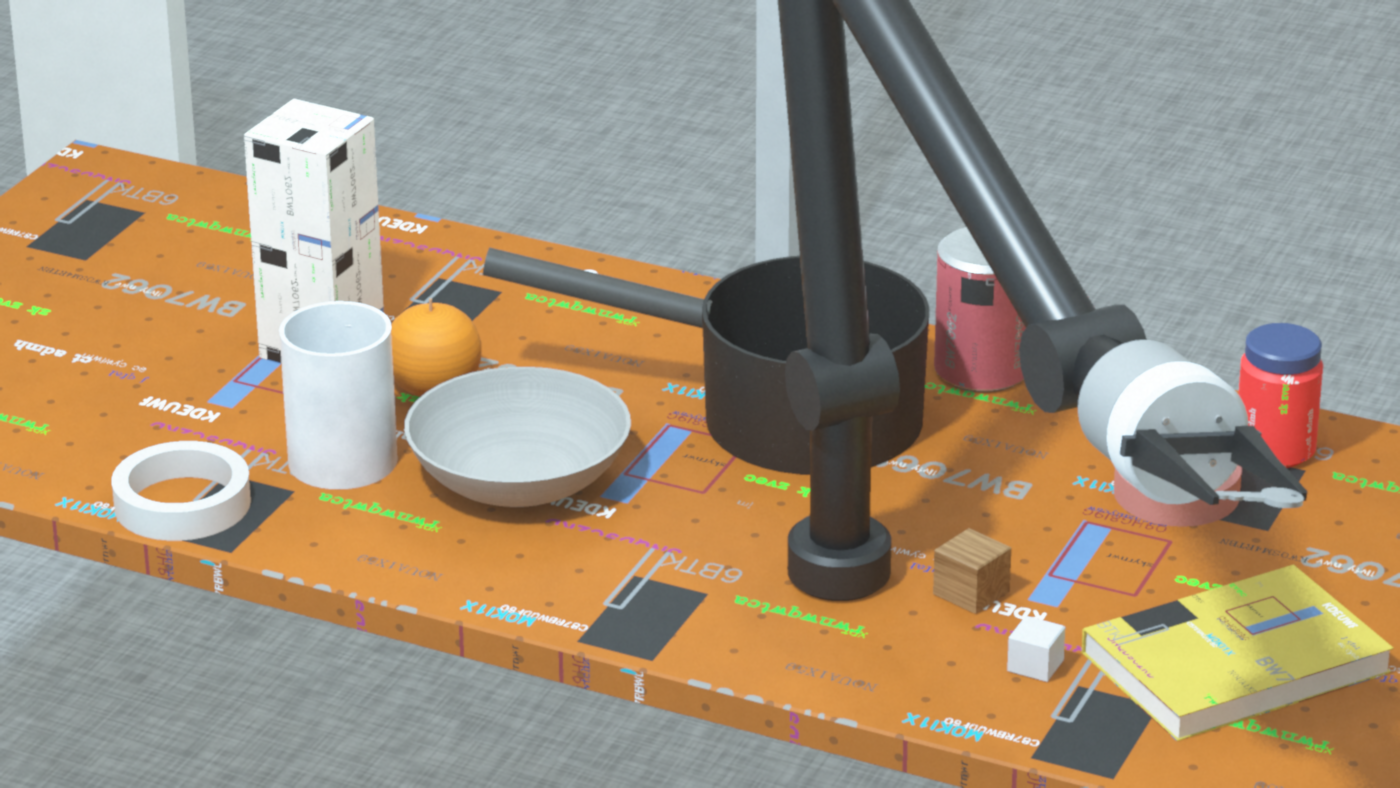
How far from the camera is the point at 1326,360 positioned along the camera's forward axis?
4.549m

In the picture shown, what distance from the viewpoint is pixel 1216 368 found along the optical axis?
4534mm

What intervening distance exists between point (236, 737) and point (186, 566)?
1114mm

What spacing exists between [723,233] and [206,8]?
3.196 ft

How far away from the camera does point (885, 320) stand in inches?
117.85

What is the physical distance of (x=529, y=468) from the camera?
2.900m

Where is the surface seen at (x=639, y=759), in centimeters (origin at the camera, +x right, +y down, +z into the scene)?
(-6.0, 36.1, 387.0)

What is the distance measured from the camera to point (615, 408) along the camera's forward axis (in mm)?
2901

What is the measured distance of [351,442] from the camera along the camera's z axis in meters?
2.866

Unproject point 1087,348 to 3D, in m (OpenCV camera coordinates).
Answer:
(0.234, -0.027, 2.366)

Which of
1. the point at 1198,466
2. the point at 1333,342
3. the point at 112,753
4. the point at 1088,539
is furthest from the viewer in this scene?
the point at 1333,342

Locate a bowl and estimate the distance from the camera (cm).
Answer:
(517, 434), 293.4 cm

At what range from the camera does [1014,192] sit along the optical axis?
96.02 inches

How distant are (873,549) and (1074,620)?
14.8cm

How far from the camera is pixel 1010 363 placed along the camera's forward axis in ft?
9.812

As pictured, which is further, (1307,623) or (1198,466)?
(1307,623)

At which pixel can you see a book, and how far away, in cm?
[1236, 652], 265.8 cm

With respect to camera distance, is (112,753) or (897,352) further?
(112,753)

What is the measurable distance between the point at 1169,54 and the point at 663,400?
241.0 centimetres
